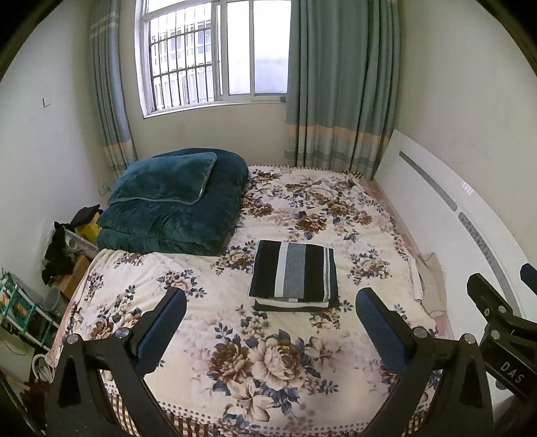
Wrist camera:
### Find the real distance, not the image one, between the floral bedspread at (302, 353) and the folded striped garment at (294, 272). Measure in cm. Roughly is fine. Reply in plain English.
Estimated: 27 cm.

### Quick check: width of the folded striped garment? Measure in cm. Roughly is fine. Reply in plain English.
Approximately 27 cm.

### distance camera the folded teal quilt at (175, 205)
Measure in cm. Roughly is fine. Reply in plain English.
Estimated at 90 cm.

